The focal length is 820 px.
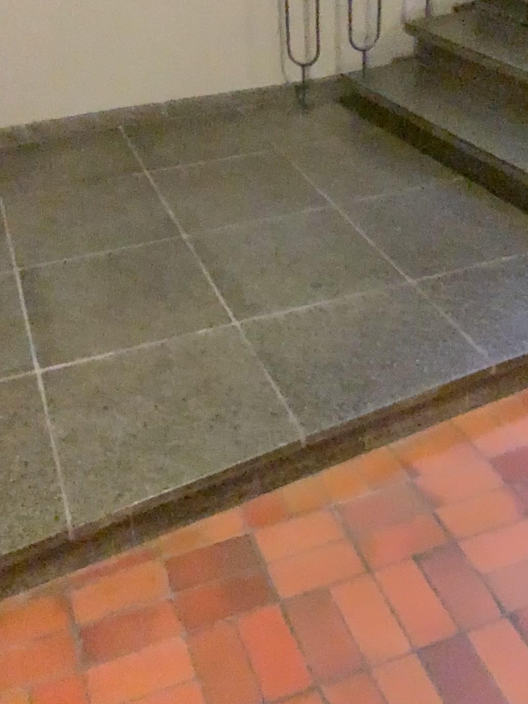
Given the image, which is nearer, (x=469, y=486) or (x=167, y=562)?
(x=167, y=562)

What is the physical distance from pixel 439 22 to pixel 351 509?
243 centimetres

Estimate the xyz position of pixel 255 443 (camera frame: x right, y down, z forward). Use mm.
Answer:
(-20, 212, 1899)

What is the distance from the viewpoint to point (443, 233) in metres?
2.67

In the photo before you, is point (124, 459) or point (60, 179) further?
point (60, 179)

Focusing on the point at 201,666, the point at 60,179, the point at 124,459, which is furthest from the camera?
the point at 60,179

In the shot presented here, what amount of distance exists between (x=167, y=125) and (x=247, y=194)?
83cm

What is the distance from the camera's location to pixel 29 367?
2194 millimetres

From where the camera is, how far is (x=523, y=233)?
264 centimetres

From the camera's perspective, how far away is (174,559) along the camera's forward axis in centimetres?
183

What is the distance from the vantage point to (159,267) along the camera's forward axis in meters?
2.59

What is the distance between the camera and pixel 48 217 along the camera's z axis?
9.63ft

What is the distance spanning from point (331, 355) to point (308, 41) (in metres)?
2.13

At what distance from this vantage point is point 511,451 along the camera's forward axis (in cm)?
204

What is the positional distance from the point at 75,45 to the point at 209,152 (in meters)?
0.74

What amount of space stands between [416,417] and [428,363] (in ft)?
0.47

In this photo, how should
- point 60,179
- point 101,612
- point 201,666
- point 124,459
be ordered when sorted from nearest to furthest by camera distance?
point 201,666, point 101,612, point 124,459, point 60,179

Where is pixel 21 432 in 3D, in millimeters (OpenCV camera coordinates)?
(-578, 191, 1974)

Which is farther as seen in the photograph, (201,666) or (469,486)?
(469,486)

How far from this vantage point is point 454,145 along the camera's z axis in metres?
2.90

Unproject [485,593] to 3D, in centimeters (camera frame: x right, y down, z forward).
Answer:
(46, 50, 169)

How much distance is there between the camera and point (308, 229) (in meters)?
2.74

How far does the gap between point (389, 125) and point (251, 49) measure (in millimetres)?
782
